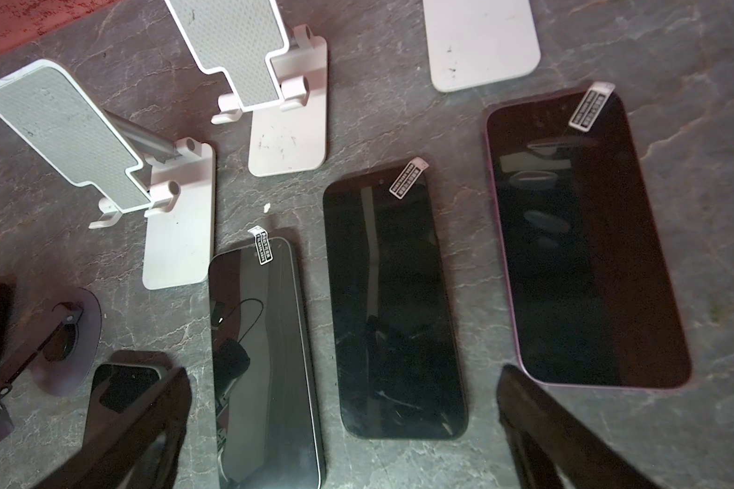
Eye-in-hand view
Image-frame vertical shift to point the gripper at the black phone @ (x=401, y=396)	down
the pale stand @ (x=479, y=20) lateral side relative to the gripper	right
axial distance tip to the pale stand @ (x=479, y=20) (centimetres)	18
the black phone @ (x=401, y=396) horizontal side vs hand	right
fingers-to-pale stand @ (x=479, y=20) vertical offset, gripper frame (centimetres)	10 up
